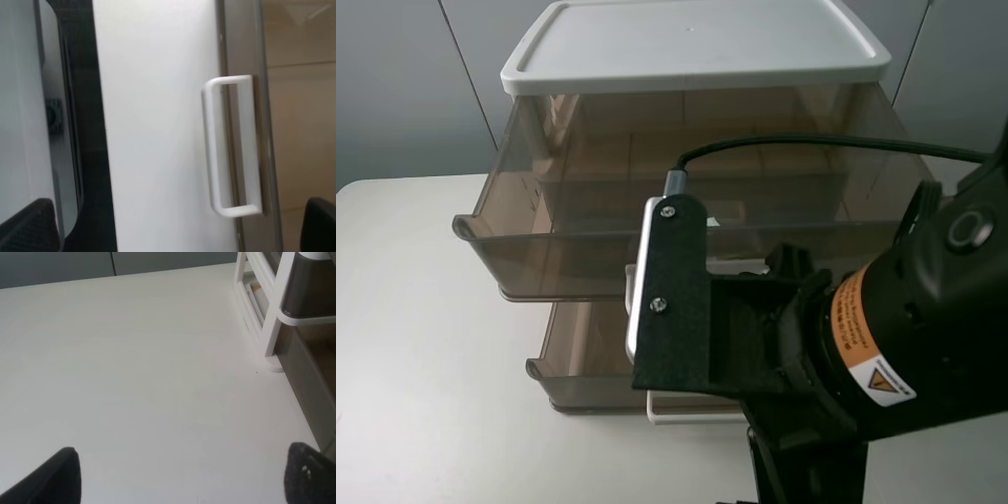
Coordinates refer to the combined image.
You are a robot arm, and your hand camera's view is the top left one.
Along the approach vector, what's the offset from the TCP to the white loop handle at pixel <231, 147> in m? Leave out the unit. 0.149
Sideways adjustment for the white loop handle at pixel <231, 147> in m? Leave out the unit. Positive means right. 0.056
